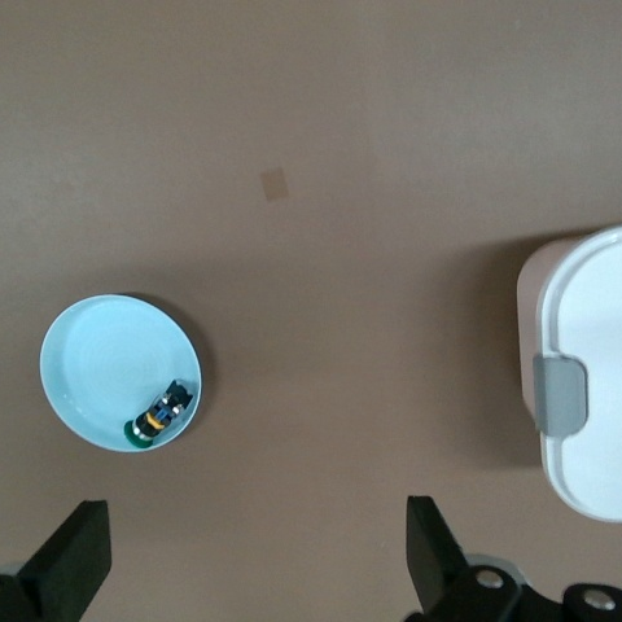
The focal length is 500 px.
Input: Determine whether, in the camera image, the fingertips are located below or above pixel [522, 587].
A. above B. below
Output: A. above
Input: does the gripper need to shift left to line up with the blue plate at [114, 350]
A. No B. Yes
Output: B. Yes
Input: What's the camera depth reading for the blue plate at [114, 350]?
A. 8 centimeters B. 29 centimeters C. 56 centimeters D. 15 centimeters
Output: C. 56 centimeters
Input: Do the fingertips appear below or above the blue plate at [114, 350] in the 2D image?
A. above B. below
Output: B. below
